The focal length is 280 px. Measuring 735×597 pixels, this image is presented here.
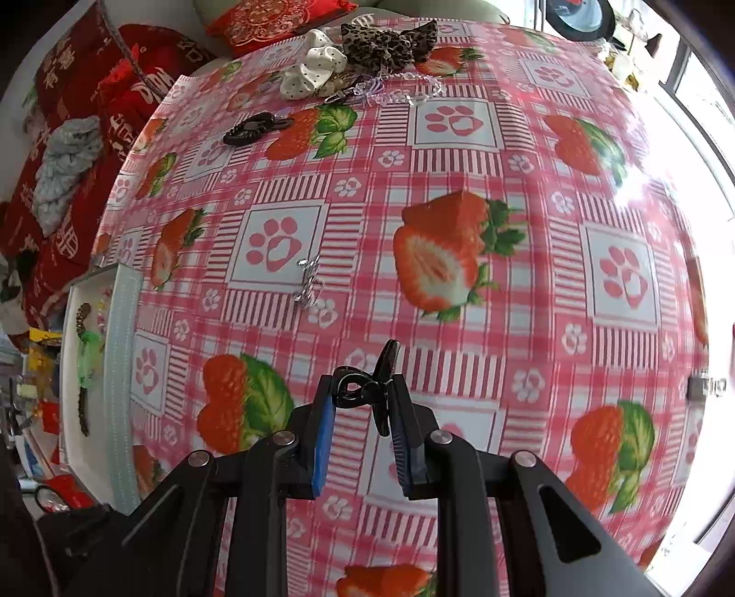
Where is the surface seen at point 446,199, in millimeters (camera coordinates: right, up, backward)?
(56, 75, -169)

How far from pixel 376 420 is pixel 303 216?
0.484 feet

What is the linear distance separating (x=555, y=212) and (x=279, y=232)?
0.644ft

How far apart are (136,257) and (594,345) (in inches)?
17.06

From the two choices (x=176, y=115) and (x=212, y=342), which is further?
(x=176, y=115)

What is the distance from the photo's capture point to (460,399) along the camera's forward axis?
14.3 cm

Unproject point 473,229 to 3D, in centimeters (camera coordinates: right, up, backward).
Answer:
(7.0, 5.2, -16.0)

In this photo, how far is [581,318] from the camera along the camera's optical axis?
13.2 centimetres

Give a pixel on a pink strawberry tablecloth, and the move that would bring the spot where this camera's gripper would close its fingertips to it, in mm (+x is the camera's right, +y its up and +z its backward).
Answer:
(460, 183), offset (66, 125, -39)

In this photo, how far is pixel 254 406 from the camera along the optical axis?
0.569 ft

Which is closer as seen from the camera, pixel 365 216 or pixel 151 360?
pixel 365 216

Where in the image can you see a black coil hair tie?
[257, 128]

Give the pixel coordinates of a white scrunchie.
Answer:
(312, 69)

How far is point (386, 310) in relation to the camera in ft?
0.539

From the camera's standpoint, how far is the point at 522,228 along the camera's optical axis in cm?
15.2

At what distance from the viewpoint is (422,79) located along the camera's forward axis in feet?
0.659

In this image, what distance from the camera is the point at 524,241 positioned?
0.150 m

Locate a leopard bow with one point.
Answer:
(390, 42)

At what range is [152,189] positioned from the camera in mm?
277

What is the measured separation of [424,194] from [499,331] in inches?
3.93

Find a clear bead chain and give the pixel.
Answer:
(404, 93)

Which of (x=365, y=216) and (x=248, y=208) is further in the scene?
(x=248, y=208)
